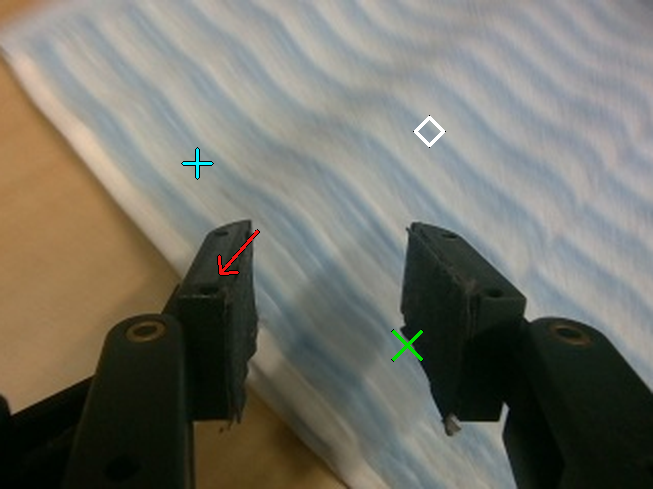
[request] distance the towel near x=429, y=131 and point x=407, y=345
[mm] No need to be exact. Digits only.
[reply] 82
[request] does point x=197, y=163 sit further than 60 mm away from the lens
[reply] Yes
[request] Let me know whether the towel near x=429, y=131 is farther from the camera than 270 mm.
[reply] No
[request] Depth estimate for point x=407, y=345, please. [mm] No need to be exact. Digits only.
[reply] 134
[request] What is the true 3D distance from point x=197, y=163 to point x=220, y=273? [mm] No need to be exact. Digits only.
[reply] 78
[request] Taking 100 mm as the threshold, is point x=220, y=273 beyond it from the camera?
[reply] No
